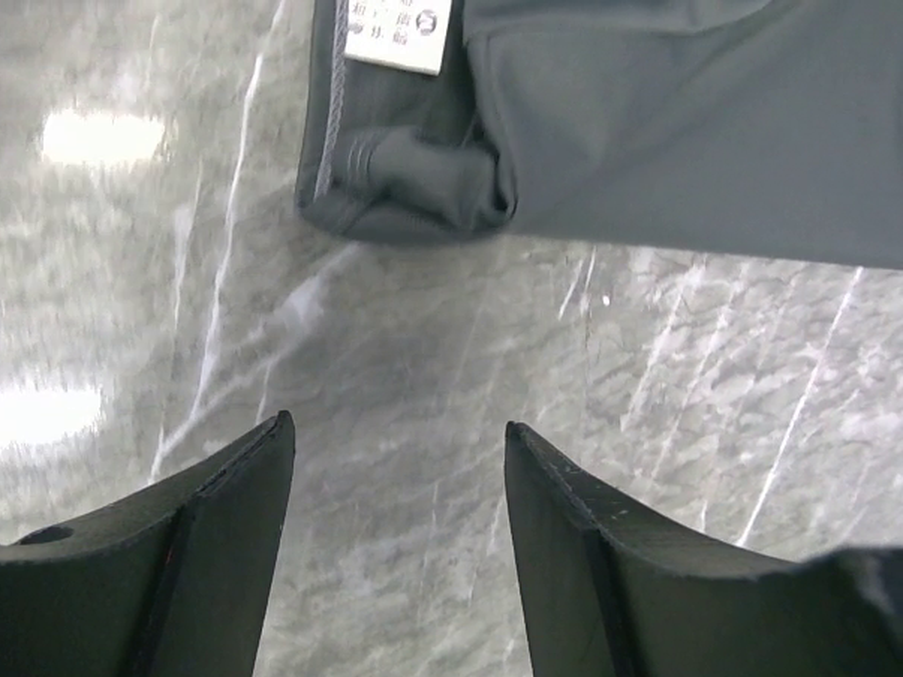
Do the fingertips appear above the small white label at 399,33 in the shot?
No.
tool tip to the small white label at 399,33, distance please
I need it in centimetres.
12.2 cm.
